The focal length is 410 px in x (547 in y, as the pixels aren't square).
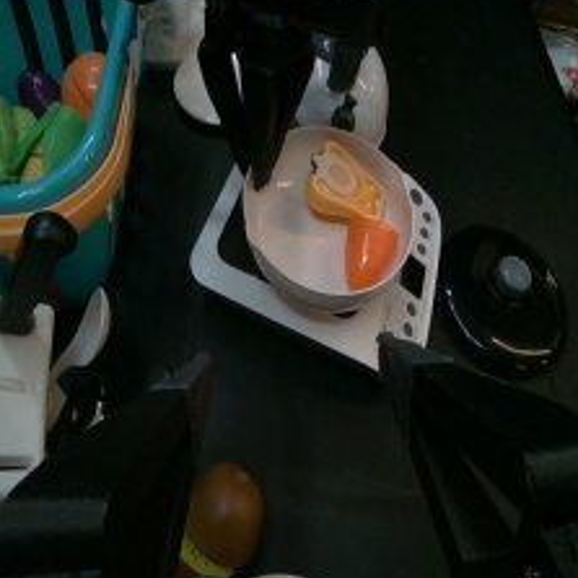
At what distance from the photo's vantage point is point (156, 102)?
1.352 ft

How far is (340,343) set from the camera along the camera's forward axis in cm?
28.2

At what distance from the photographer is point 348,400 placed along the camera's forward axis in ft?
0.98

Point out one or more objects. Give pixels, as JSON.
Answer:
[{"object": "pan", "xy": [327, 203]}, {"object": "stove", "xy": [268, 281]}]

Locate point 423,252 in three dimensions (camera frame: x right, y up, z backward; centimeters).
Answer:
(11.2, 2.2, -33.7)

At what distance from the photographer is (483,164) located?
1.427ft

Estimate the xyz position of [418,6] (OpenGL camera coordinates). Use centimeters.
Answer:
(17.6, 28.8, -55.3)

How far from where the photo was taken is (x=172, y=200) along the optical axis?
360mm

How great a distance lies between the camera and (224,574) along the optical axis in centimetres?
21.1

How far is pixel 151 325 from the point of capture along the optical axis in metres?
0.31

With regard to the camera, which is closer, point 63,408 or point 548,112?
point 63,408

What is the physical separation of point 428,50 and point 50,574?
55.9 cm

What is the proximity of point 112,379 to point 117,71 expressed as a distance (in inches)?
6.10

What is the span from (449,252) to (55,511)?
349 millimetres

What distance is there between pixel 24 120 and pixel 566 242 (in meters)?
0.51

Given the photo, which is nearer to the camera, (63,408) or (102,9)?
(63,408)

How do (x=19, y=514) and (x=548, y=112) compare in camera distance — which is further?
(x=548, y=112)

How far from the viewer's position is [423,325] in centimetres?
30.7
